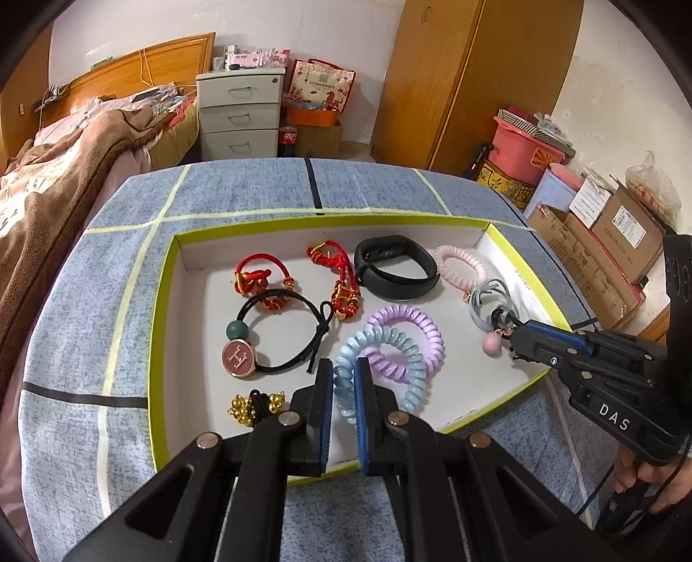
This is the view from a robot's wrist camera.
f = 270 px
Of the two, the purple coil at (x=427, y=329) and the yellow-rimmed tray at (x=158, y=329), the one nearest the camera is the yellow-rimmed tray.
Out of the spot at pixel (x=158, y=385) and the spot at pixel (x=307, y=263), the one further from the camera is the spot at pixel (x=307, y=263).
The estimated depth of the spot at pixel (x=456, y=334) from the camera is seventeen centimetres.
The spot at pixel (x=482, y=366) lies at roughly sixteen centimetres from the camera.
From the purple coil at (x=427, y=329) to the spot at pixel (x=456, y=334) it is three centimetres.
